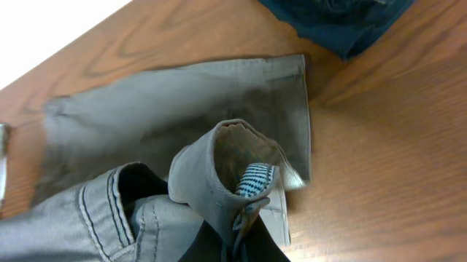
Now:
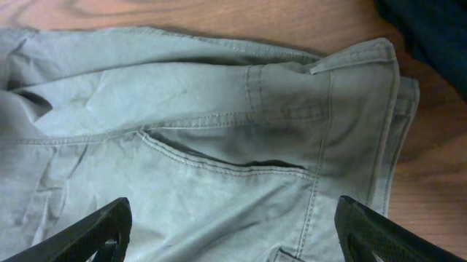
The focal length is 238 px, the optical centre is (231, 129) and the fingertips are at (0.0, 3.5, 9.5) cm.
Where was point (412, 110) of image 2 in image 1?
[302, 70]
